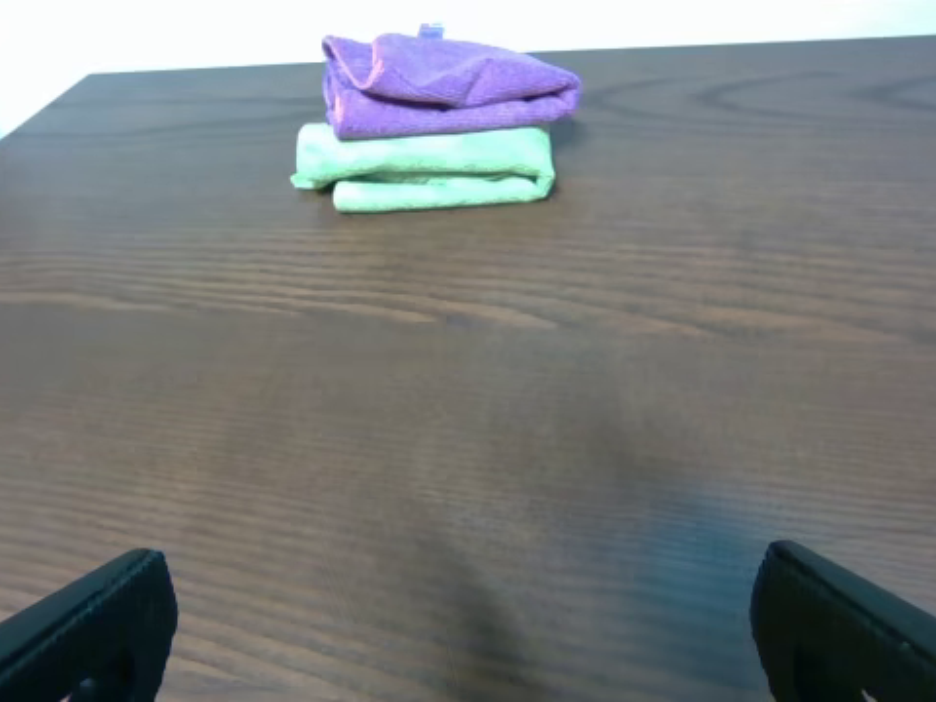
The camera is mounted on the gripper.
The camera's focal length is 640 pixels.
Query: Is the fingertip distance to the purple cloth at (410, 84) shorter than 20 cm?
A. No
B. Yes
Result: A
